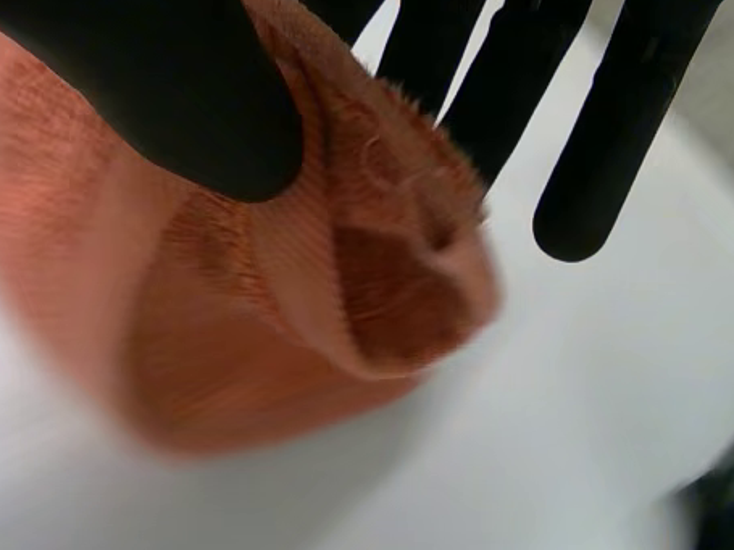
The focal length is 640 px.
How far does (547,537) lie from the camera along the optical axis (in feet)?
0.80

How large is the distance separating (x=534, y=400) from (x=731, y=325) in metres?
0.20

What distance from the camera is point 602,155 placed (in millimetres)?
116

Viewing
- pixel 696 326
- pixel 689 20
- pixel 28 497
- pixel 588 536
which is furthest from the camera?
pixel 696 326

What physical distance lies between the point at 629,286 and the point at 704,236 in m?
0.14

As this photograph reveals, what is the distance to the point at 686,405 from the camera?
324 mm

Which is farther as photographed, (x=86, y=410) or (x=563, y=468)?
(x=563, y=468)

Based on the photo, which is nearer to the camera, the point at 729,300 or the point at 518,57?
the point at 518,57

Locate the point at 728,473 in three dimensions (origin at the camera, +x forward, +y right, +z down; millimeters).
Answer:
(280, 158, 87)

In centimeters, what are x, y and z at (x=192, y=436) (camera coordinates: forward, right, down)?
(19.2, -5.2, 4.8)

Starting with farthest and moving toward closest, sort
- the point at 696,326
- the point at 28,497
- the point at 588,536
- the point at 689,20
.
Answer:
the point at 696,326 → the point at 588,536 → the point at 28,497 → the point at 689,20

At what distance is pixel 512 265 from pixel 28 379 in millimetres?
217

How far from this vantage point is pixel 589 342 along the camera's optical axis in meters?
0.31

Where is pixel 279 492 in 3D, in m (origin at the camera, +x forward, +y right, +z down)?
(0.200, -0.027, 0.067)

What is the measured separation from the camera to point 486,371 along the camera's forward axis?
0.882 feet

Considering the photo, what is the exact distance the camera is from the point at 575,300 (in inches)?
12.84

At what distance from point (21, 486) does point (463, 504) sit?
142 millimetres

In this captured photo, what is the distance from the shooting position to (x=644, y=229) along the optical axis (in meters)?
0.41

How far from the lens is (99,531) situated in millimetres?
173

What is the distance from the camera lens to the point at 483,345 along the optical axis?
0.903ft

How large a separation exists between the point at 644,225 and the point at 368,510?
29.4 centimetres

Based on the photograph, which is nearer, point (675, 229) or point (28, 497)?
point (28, 497)

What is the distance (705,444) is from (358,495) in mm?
196
